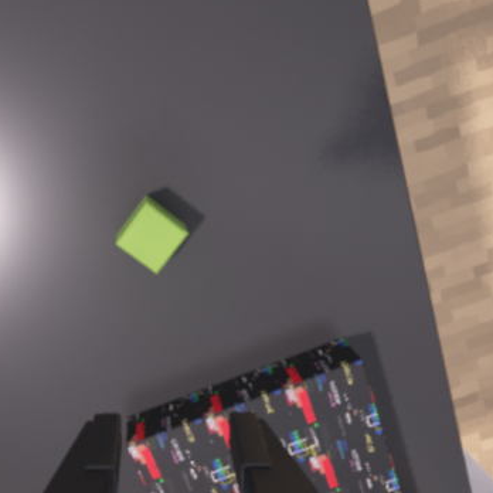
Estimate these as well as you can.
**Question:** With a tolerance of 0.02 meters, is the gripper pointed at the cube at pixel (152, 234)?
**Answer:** Yep

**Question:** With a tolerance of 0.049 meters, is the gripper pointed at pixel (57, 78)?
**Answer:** Nope

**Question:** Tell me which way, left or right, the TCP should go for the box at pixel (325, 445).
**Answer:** Confirmed: right.

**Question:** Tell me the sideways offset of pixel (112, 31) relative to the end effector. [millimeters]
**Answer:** Roughly 30 millimeters to the left for pixel (112, 31).

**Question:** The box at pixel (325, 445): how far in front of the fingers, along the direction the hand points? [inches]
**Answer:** Around 9.2 inches to go.

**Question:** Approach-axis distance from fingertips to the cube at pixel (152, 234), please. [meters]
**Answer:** Around 0.242 meters forward.

